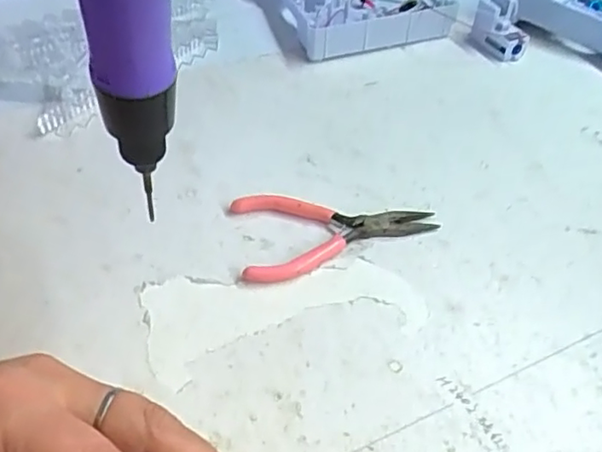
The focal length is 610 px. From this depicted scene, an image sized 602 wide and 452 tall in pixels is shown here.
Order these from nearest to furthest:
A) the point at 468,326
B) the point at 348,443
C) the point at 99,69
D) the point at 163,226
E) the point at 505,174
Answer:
the point at 99,69 → the point at 348,443 → the point at 468,326 → the point at 163,226 → the point at 505,174

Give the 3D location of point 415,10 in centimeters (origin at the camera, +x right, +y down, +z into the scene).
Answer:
(9.3, -17.4, 49.5)

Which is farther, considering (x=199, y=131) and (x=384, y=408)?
(x=199, y=131)

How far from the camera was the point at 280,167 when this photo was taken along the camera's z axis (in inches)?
15.92

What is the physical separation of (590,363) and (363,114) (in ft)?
0.74

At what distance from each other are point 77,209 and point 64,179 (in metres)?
0.03

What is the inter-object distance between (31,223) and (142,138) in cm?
13.6

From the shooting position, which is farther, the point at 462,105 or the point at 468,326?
the point at 462,105

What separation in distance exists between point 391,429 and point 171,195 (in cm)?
19.2

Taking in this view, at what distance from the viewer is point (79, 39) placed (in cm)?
44.8

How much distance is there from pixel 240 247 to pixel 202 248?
0.85 inches

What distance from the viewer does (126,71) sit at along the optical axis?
22.3cm

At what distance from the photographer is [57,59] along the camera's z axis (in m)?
0.46

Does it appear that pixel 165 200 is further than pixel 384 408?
Yes

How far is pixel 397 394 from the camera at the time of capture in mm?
292

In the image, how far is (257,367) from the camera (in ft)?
0.98

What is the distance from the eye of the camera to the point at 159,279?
0.33m

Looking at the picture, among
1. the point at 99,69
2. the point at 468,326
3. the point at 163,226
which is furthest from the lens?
the point at 163,226

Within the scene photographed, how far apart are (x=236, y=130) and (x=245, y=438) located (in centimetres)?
22.5

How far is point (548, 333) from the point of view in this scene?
317 millimetres

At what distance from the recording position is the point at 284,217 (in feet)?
1.21

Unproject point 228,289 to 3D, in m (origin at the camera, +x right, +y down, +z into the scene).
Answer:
(-0.040, 0.035, 0.333)

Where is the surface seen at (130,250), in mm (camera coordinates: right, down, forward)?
(-96, 14, 345)
